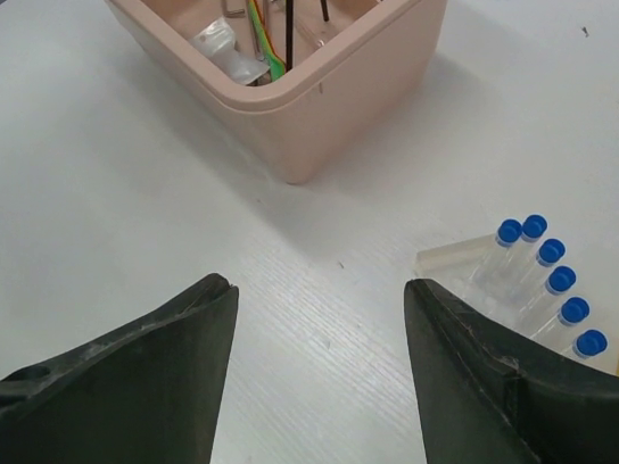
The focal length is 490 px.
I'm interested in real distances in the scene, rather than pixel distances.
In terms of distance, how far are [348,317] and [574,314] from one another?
6.08 inches

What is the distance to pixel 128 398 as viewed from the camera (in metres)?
0.075

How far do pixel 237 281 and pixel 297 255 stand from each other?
51 millimetres

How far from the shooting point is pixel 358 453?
0.326 meters

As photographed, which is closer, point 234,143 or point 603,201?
point 603,201

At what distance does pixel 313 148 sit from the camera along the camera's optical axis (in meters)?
0.366

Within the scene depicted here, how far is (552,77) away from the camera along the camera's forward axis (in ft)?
1.409

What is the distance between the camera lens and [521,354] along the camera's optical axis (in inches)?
3.37

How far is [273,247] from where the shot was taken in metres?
0.395

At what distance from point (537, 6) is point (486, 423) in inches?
19.75

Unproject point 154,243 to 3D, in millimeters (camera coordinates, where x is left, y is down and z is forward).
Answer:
(128, 10, 410)

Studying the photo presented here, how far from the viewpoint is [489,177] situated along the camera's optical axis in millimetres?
397

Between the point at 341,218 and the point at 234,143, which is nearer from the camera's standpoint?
the point at 341,218

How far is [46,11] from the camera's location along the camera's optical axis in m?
0.544

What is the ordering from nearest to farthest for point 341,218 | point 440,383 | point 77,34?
point 440,383 → point 341,218 → point 77,34

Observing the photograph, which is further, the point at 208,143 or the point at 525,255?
the point at 208,143

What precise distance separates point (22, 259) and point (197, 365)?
37.6 centimetres

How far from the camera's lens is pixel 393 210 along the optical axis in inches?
15.57

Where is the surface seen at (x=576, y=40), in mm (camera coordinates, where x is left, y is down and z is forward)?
(-249, -179, 443)

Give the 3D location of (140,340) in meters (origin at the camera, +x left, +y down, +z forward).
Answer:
(0.031, 0.020, 0.092)

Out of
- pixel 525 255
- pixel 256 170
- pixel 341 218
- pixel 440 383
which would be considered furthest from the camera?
pixel 256 170

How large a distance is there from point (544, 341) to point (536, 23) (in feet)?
1.004

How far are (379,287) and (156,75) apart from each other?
305 millimetres
